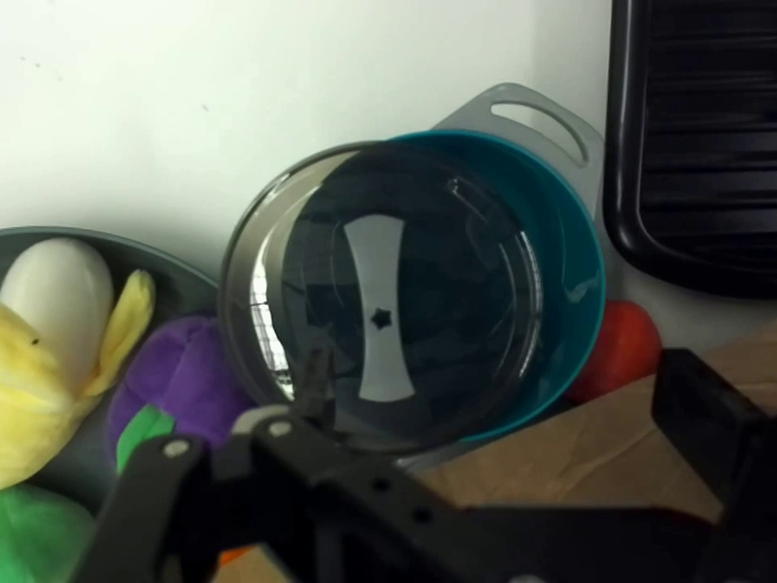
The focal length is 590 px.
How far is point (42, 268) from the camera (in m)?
0.24
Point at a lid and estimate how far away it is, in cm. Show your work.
Pixel: (383, 300)
Edge pixels: (238, 226), (528, 365)
Apparent size = √((528 - 238)² + (365 - 226)²) = 322 px
Physical size ≈ 11.0 cm
Distance from the camera = focal length · physical size / apparent size = 590 · 11.0 / 322 = 20.2 cm
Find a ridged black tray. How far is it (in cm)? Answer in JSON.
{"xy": [754, 142], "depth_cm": 27.2}
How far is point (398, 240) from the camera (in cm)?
19.3
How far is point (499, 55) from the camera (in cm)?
26.9
